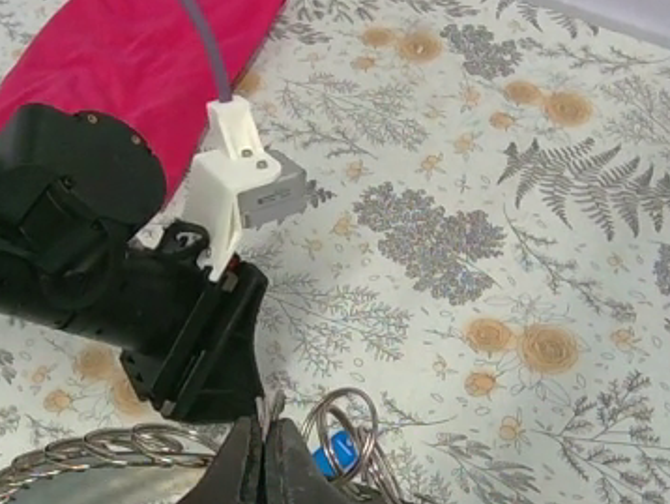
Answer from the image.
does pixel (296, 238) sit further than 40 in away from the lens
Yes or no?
no
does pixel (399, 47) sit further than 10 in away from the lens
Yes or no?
yes
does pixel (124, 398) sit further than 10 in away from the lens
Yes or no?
yes
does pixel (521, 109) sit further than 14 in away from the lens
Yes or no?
yes
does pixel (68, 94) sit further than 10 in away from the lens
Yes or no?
yes
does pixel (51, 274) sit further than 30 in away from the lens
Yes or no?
no
